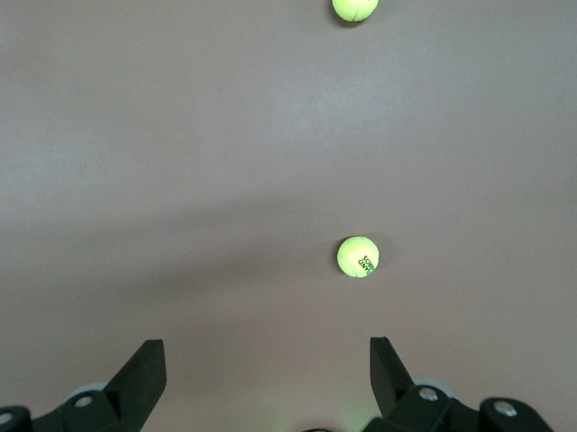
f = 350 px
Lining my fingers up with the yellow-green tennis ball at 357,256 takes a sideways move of 122 mm right.
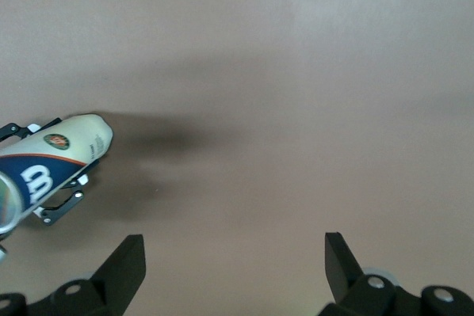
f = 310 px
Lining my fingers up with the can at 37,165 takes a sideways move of 219 mm left.
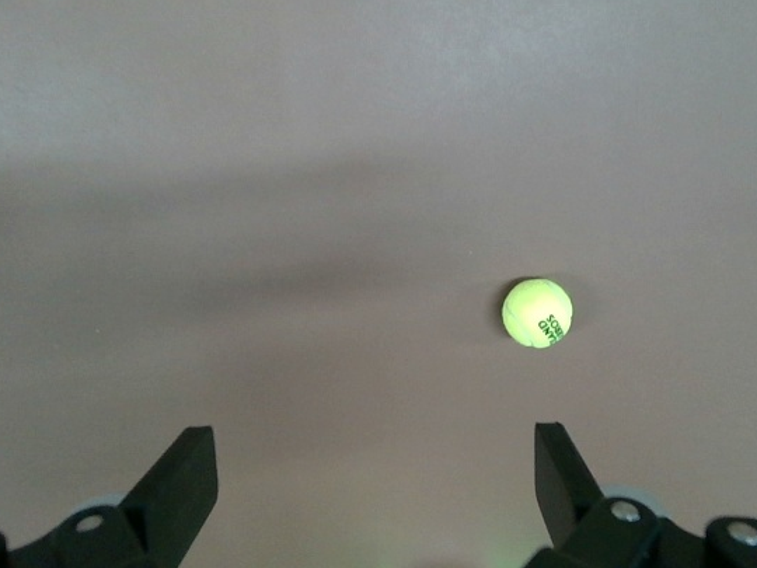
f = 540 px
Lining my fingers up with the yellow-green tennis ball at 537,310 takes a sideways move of 135 mm right.
